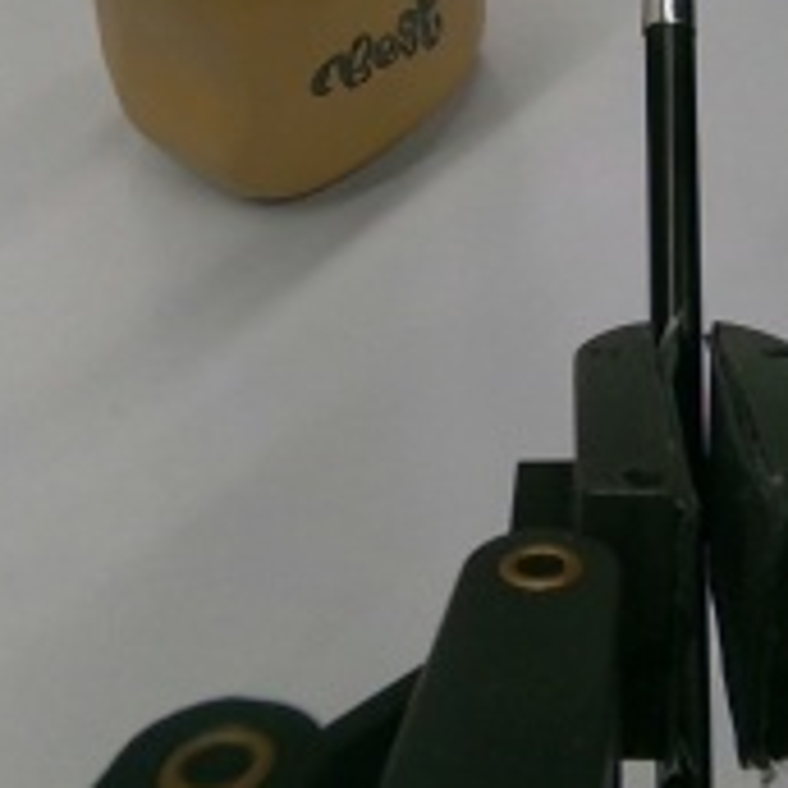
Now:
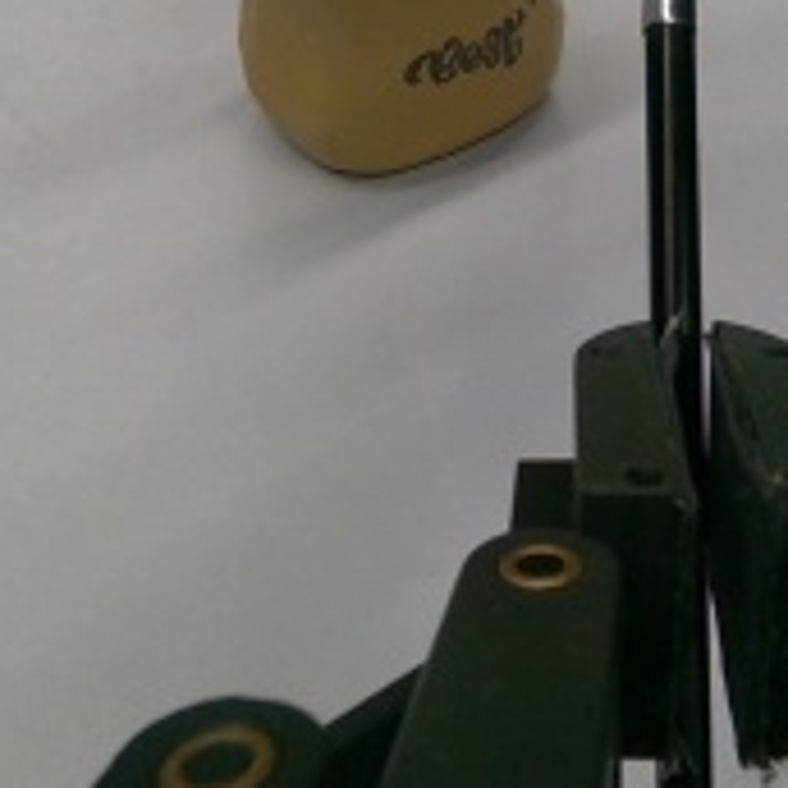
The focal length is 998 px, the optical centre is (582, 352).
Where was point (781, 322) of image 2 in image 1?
[786, 308]
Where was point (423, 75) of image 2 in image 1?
[334, 83]
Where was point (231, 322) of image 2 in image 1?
[167, 409]
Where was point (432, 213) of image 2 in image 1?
[372, 232]
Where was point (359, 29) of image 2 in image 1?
[247, 46]
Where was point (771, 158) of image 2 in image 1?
[744, 100]
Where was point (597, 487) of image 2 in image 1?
on the gripper
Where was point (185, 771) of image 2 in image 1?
on the gripper
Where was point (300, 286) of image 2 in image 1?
[237, 350]
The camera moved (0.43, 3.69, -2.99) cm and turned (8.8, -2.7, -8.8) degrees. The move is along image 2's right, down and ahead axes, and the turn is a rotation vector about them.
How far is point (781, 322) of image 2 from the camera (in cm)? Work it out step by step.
In image 1: (786, 308)
Lens distortion: small
Corrected for the turn = (786, 308) rotated by (-8.8, 2.7, 8.8) degrees = (830, 498)
Shift in y = 498 - 322 = 176 px
Pixels from centre = 498 - 352 = 146 px
Depth = (focal length * move down - pixels from centre * move ahead) / shift = (998 * 3.69 - 146 * (-2.99)) / 176 = (3682.62 - (-436.54)) / 176 = 4119.16 / 176 = 23.4 cm
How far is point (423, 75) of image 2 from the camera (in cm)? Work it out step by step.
In image 1: (334, 83)
Lens distortion: small
Corrected for the turn = (334, 83) rotated by (-8.8, 2.7, 8.8) degrees = (421, 214)
Shift in y = 214 - 75 = 139 px
Pixels from centre = 214 - 352 = -138 px
Depth = (focal length * move down - pixels from centre * move ahead) / shift = (998 * 3.69 - (-138) * (-2.99)) / 139 = (3682.62 - 412.62) / 139 = 3270 / 139 = 23.5 cm
